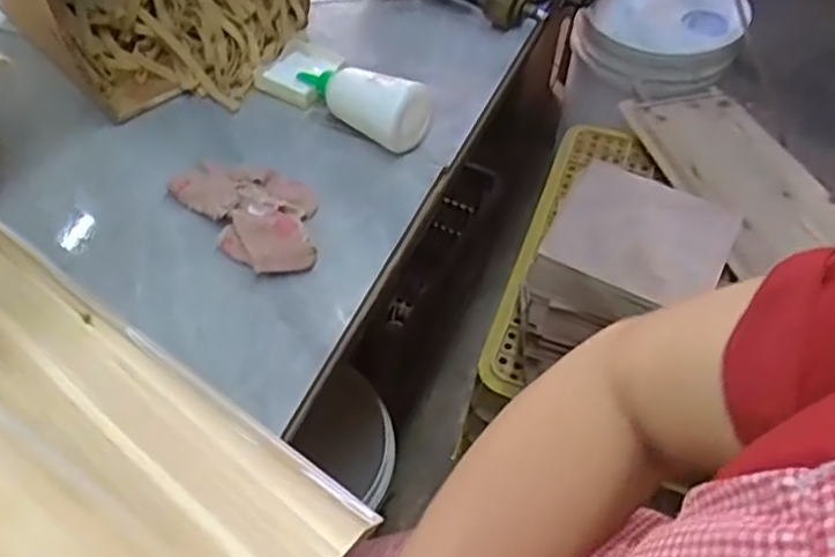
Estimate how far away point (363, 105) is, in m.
0.671
